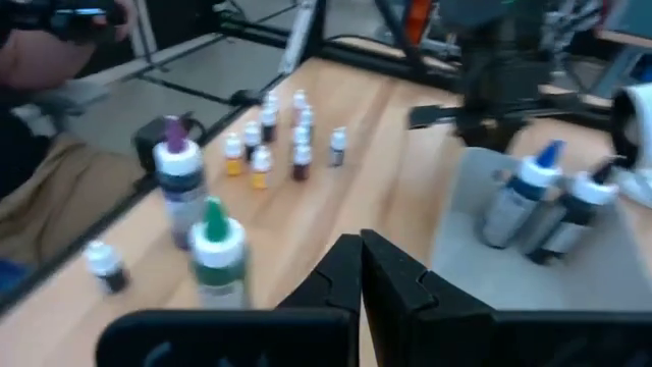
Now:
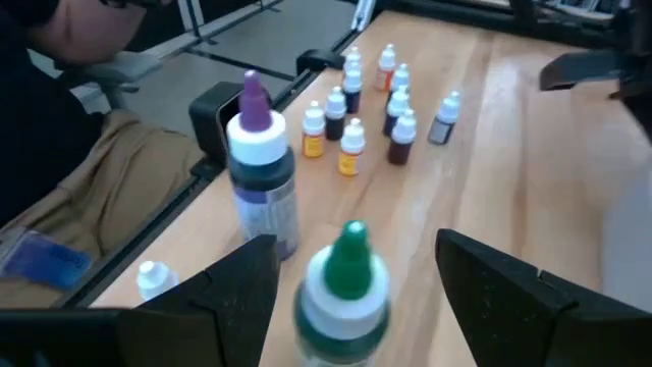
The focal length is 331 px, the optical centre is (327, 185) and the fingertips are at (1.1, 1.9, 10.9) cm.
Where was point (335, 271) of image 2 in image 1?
[208, 226]
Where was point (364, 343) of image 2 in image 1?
[229, 270]
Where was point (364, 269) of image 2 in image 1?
[222, 222]
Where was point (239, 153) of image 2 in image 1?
[163, 167]
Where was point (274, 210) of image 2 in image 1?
[191, 207]
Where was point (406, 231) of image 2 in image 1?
[299, 227]
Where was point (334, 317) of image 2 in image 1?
[208, 252]
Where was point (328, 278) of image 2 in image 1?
[206, 231]
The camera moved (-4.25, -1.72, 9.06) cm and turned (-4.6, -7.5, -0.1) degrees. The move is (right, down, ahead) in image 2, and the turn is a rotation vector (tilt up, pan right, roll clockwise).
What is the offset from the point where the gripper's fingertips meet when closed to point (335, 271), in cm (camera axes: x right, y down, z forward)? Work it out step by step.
In image 1: (208, 226)
Lens distortion: small
Corrected for the turn = (208, 226) rotated by (4.6, 7.5, 0.1) degrees = (256, 198)
Disparity in x = 256 − 335 = -79 px
Pixels from centre = 256 − 327 = -71 px
Depth = (focal length × move right − pixels from centre × move ahead) ÷ disparity = (331 × (-4.25) − (-71) × 9.06) ÷ (-79) = (-1406.75 − (-643.26)) ÷ (-79) = -763.49 ÷ (-79) = 9.7 cm
Right of the camera = (x − centre x) × depth ÷ focal length = (335 − 327) × 9.7 ÷ 331 = 0.2 cm
Down from the camera = (y − centre y) × depth ÷ focal length = (271 − 185) × 9.7 ÷ 331 = 2.5 cm
Offset = (right, down, depth) − fingertips = (0.2, 2.5, 9.7) − (1.1, 1.9, 10.9) = (-0.9, 0.6, -1.2) cm
Between the fingers? yes
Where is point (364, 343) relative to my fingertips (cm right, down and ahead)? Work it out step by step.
In image 1: (229, 270)
Lens distortion: small
Corrected for the turn = (229, 270) rotated by (4.6, 7.5, 0.1) degrees = (276, 240)
Disparity in y = 240 − 343 = -103 px
Pixels from centre = 240 − 185 = 55 px
Depth = (focal length × move down − pixels from centre × move ahead) ÷ disparity = (331 × (-1.72) − 55 × 9.06) ÷ (-103) = (-569.32 − 498.3) ÷ (-103) = -1067.62 ÷ (-103) = 10.4 cm
Right of the camera = (x − centre x) × depth ÷ focal length = (364 − 327) × 10.4 ÷ 331 = 1.2 cm
Down from the camera = (y − centre y) × depth ÷ focal length = (343 − 185) × 10.4 ÷ 331 = 5.0 cm
Offset = (right, down, depth) − fingertips = (1.2, 5.0, 10.4) − (1.1, 1.9, 10.9) = (0.1, 3.1, -0.5) cm
Between the fingers? no
